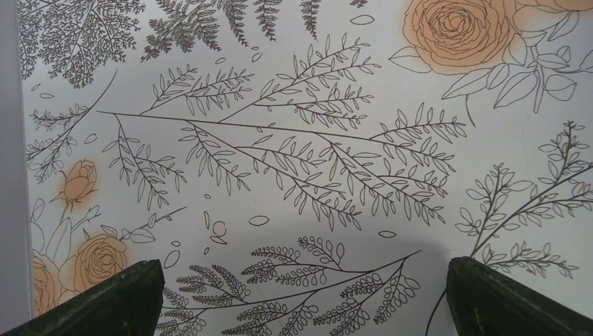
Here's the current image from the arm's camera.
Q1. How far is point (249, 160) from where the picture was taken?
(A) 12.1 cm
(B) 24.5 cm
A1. (A) 12.1 cm

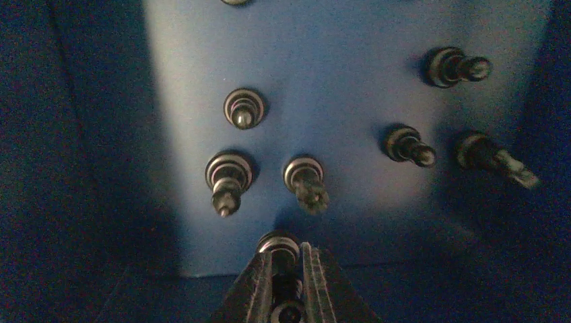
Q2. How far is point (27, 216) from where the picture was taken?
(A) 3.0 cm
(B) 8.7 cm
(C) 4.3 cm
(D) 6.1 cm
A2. (B) 8.7 cm

